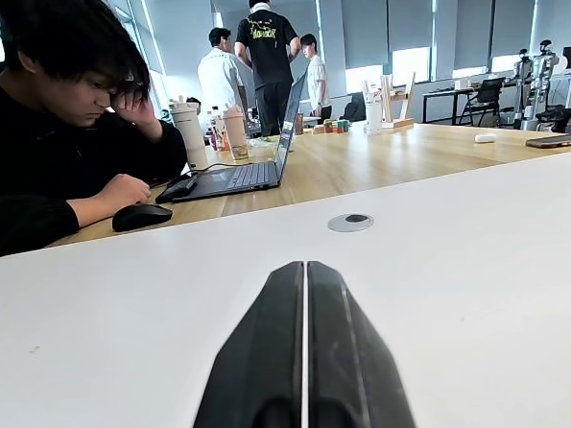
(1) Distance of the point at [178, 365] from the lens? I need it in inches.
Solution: 8
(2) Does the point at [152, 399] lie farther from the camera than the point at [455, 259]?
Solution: no
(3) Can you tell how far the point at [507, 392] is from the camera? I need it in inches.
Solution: 6
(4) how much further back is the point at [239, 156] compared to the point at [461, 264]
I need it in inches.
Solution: 33
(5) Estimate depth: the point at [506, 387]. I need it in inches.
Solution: 6
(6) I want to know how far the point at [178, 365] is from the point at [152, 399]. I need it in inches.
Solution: 1
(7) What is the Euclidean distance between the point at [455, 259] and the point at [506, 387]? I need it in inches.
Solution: 5
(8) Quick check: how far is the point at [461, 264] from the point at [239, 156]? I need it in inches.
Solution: 36
